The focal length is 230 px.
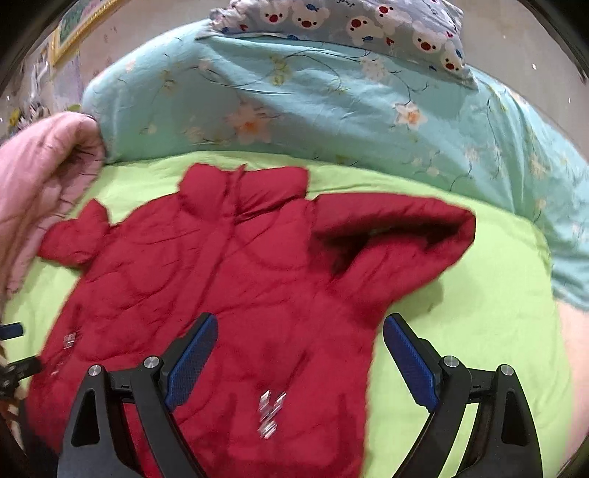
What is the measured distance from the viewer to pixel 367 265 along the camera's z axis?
246 millimetres

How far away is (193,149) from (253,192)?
0.888ft

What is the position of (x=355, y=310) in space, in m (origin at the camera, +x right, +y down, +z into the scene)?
(0.059, 0.061, 0.225)

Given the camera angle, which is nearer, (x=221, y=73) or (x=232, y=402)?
(x=232, y=402)

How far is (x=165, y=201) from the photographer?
1.351 ft

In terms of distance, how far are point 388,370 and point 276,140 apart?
1.512ft

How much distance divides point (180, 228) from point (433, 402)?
1.350 ft

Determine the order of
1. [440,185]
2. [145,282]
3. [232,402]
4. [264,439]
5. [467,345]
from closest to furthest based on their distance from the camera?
1. [264,439]
2. [232,402]
3. [467,345]
4. [145,282]
5. [440,185]

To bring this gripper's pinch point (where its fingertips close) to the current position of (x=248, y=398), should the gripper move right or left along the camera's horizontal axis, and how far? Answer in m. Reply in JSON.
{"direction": "left", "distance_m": 0.051}

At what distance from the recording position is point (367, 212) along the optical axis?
9.84 inches

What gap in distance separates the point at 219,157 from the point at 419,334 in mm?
526

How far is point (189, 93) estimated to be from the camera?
0.374 meters

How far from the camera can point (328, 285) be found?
269mm

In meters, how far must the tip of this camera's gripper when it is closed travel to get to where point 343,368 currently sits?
0.118

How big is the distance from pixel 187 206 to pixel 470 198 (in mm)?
615

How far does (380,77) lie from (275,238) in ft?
1.242

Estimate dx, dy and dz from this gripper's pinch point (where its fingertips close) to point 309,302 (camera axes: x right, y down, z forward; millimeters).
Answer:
(12, 19, 117)

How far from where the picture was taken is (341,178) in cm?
44.2

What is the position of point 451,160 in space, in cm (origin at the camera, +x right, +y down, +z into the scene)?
(33.3, -19.7, 38.1)

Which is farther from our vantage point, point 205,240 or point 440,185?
point 440,185

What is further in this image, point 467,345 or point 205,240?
point 205,240

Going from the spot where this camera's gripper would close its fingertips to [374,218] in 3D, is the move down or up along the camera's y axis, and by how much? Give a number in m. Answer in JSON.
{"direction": "up", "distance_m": 0.074}

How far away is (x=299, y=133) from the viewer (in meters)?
0.416

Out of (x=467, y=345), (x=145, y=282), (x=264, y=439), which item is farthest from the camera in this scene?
(x=145, y=282)

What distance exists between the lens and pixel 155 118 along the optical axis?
42.5 centimetres

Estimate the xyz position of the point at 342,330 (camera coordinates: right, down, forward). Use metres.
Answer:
(0.046, 0.081, 0.220)

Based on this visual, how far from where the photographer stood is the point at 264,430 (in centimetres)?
16.4
